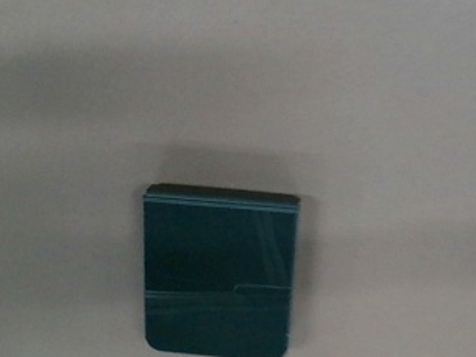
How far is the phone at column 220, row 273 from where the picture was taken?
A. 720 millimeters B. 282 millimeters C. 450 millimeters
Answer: B
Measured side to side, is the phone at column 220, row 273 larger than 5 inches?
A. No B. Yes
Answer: A
